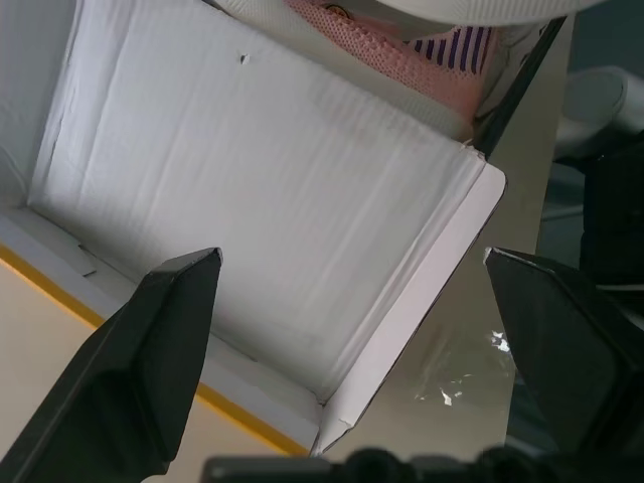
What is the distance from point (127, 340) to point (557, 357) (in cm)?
7.6

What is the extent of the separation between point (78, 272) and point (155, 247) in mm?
39

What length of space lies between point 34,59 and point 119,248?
10.2 cm

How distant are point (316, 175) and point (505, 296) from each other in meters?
0.103

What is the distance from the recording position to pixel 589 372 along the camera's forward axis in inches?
2.58

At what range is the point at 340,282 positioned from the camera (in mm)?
186

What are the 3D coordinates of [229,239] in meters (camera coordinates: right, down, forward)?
(-0.045, -0.001, 0.193)

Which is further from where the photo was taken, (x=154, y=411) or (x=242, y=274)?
(x=242, y=274)

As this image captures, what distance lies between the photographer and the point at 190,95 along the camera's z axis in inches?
7.19

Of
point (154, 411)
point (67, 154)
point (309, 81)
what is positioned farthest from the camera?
point (67, 154)

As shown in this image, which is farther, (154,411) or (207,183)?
(207,183)

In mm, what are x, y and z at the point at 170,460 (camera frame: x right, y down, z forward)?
(-27, 40, 71)

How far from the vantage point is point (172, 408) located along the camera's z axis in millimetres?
71

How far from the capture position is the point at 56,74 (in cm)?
20.3

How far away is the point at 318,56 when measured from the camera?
0.171 metres

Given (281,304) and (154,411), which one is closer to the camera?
(154,411)

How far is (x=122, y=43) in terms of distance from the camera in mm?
186

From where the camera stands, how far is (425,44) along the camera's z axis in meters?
0.178

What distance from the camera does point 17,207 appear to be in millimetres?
212

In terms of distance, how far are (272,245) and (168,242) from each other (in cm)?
5.6

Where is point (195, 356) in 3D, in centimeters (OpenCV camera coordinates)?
(-2.7, 2.4, 8.4)

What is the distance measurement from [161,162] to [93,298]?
7.3cm

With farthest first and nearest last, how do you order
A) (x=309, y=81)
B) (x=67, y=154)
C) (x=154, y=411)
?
1. (x=67, y=154)
2. (x=309, y=81)
3. (x=154, y=411)
